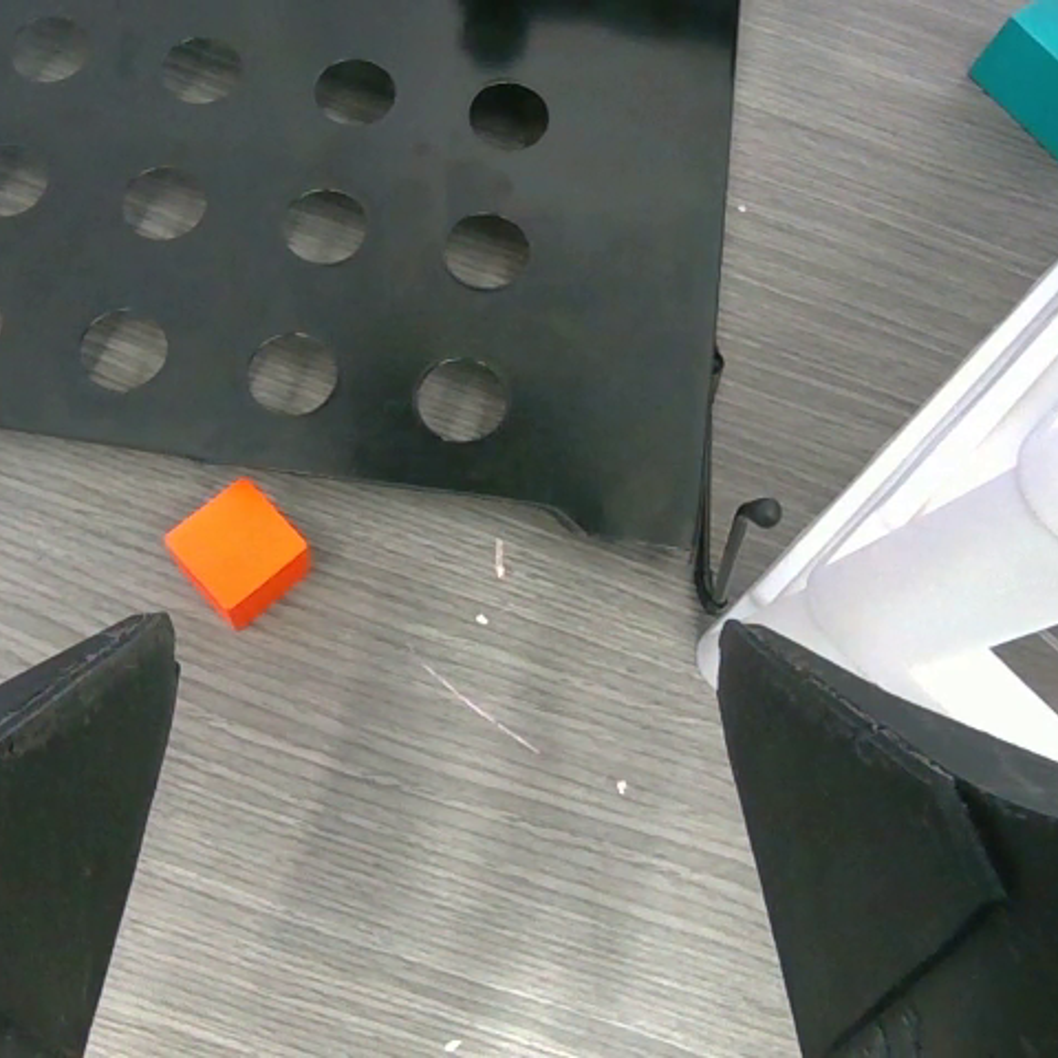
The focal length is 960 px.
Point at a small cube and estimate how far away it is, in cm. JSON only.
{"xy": [236, 545], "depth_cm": 22.4}
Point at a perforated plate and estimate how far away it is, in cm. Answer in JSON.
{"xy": [16, 241], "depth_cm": 26.3}
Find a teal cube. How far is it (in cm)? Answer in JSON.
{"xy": [1054, 71], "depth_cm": 30.9}
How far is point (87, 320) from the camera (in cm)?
25.8
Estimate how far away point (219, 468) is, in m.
0.255
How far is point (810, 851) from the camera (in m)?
0.111
